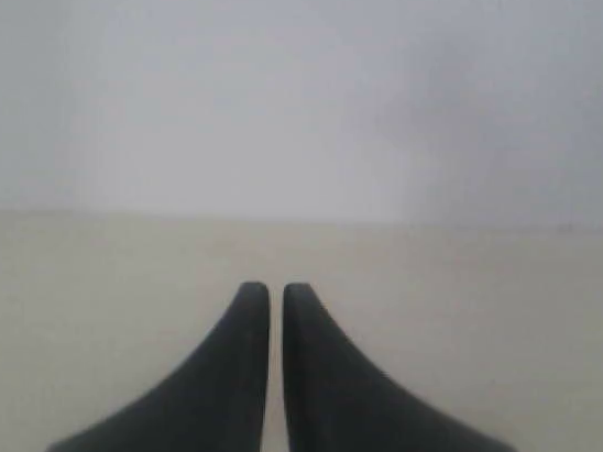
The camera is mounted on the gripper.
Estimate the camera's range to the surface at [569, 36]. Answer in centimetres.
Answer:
57.4 centimetres
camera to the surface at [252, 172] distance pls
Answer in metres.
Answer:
0.613 metres
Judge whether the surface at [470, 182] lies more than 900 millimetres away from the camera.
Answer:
no
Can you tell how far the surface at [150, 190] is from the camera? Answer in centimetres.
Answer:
61.7 centimetres
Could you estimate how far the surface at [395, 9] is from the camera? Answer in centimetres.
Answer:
54.7 centimetres
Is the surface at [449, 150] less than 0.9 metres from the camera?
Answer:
yes
